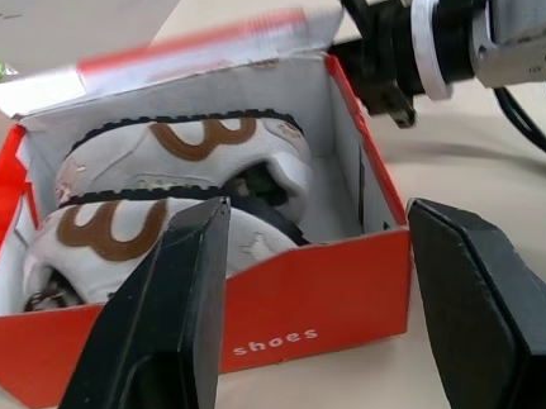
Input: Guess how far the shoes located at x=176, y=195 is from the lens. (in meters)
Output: 0.244 m
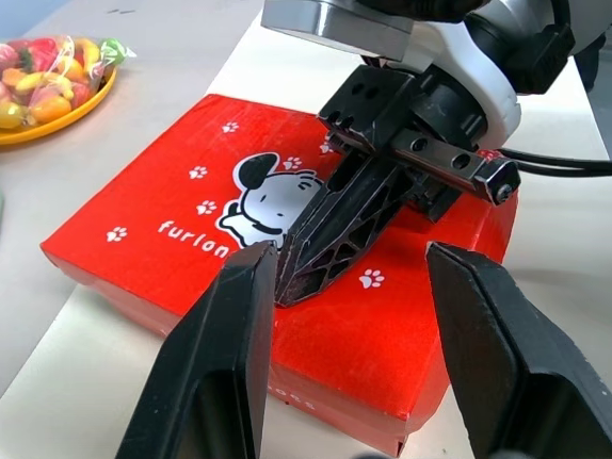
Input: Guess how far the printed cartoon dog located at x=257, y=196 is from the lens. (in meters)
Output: 0.227 m
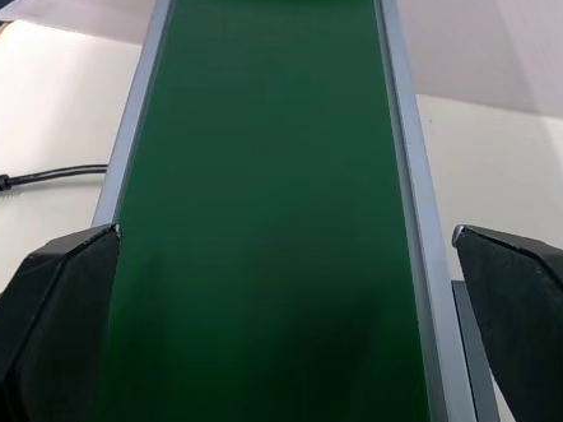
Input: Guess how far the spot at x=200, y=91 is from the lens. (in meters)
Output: 0.161 m
